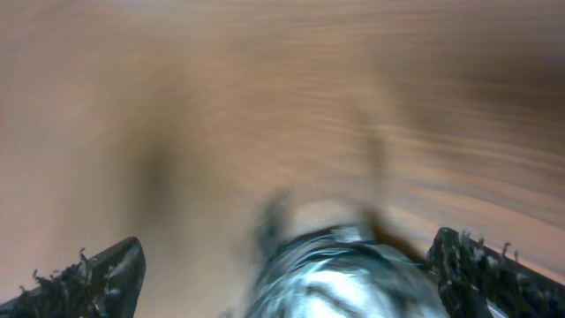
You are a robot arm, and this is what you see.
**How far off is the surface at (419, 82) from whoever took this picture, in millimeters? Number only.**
206

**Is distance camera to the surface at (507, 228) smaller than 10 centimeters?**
No.

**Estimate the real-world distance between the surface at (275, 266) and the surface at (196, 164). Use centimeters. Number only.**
13.8

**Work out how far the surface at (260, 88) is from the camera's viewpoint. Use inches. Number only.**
11.0

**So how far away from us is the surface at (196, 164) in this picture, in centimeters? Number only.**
31.1

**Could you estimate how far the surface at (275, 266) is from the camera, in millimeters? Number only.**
249

